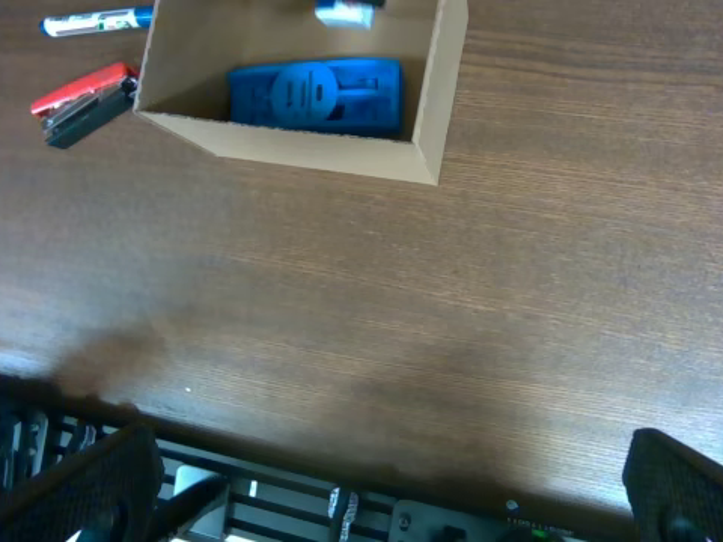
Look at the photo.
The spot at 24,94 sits 483 mm from the camera.
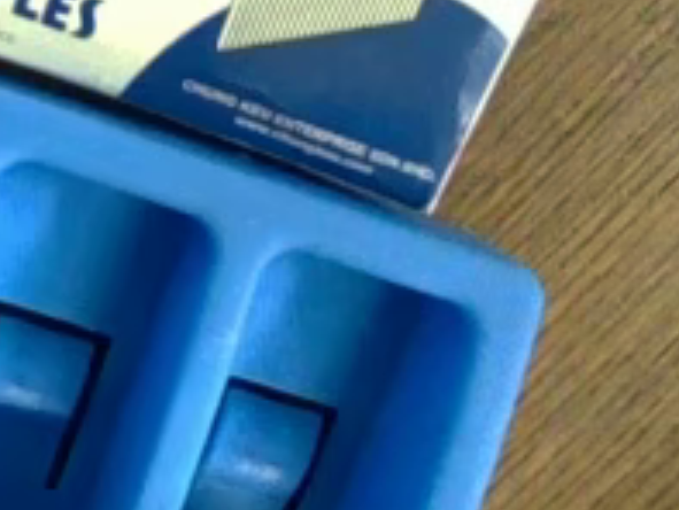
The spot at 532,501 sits 127 mm from the camera.
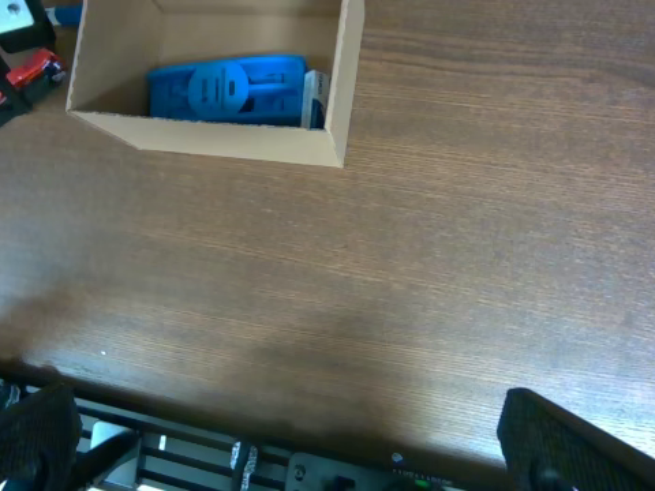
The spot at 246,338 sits 380 mm from the camera.
